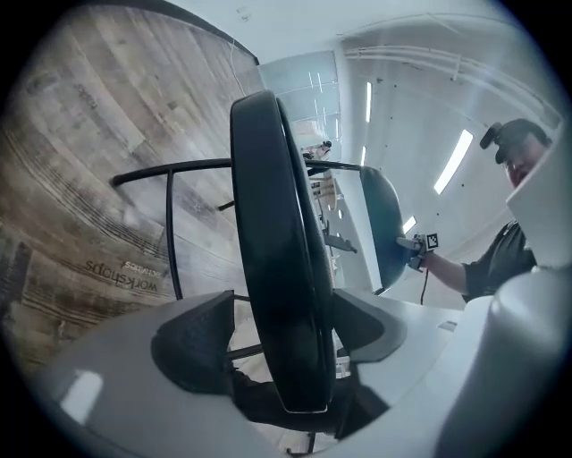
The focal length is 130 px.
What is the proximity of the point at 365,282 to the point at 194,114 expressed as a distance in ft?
18.43

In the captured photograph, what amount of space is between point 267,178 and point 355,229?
5.33 meters

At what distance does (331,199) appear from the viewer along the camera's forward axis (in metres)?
1.37

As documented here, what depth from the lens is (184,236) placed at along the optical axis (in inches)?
14.77

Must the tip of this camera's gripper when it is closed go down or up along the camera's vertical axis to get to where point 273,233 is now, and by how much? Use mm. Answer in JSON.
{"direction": "up", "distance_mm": 49}

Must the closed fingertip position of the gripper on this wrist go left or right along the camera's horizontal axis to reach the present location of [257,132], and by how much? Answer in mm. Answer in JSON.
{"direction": "left", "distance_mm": 26}

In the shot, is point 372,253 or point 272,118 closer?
point 272,118

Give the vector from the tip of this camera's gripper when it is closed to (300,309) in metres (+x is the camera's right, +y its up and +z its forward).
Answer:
(0.003, 0.000, -0.032)

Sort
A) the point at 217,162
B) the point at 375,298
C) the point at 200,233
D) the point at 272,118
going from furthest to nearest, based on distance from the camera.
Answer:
the point at 200,233 > the point at 217,162 > the point at 272,118 > the point at 375,298

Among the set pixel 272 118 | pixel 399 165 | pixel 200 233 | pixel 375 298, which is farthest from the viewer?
pixel 399 165

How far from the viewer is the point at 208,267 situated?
1.485 ft

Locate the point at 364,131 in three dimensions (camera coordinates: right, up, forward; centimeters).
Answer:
(277.9, 328.0, 367.8)

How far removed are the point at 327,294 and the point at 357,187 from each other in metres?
5.77

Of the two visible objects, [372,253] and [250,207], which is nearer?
[250,207]

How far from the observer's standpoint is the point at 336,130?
12.658ft

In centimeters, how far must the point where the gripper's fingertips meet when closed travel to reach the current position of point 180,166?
31.6

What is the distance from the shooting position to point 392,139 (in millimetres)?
2890

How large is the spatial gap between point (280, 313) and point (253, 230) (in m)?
0.05

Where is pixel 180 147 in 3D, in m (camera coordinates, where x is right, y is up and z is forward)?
(-0.375, 0.288, 0.378)

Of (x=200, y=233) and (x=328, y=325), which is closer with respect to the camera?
(x=328, y=325)

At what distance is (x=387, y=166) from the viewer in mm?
3583

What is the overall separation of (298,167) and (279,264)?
65 millimetres

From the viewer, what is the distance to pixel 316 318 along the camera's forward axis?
0.252ft

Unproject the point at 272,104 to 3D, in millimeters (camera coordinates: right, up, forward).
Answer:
(-10, 105, 93)

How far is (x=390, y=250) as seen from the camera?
1.295 ft

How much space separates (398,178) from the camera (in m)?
3.23

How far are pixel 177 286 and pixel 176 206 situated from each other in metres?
0.28
